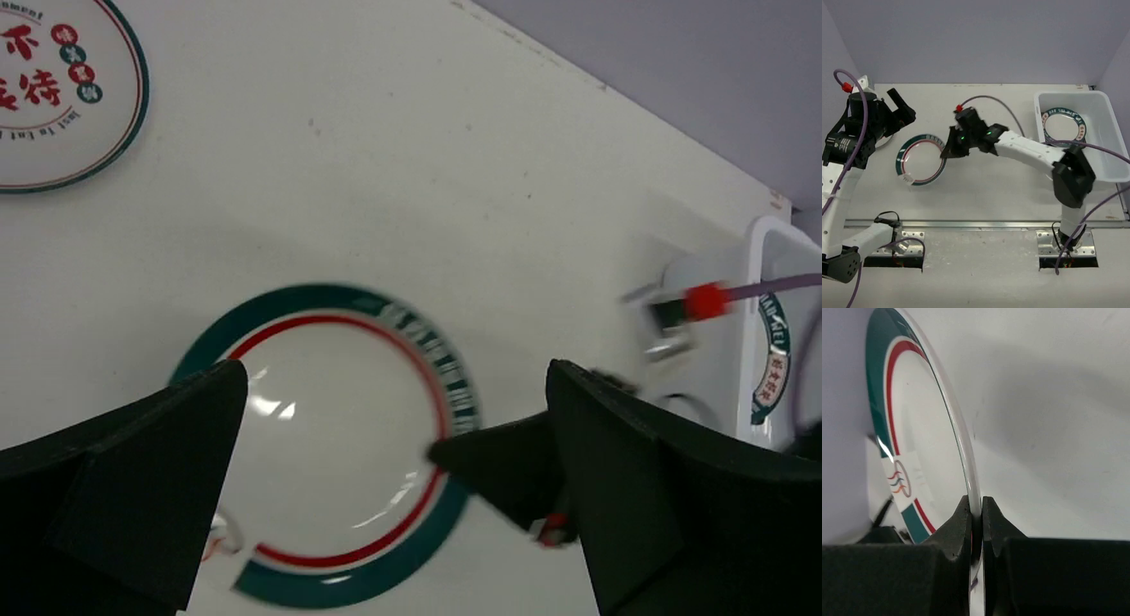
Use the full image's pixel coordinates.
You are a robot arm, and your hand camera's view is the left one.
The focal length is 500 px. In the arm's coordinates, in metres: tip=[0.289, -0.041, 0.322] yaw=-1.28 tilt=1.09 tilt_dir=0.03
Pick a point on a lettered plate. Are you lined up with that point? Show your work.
Lettered plate: at (50, 96)
Going straight down, the gripper lands at: (247, 381)
Offset right in the image ≈ -0.162 m
Offset up in the image ≈ 0.224 m
Image right, in the arm's axes = (cos(yaw), sin(yaw)) = (cos(-1.28), sin(-1.28)) = (0.287, -0.958)
Image up, in the arm's axes = (-sin(yaw), cos(yaw)) = (0.958, 0.287)
Move = offset right · image right + offset up · image up = -0.162 · (0.287, -0.958) + 0.224 · (0.958, 0.287) = (0.168, 0.219) m
New position = tip + move = (0.289, -0.041) + (0.168, 0.219) = (0.457, 0.178) m
Length of the move = √(0.168² + 0.219²) = 0.276 m
Lined up (within 0.02 m)? 0.276 ≥ 0.02, so no
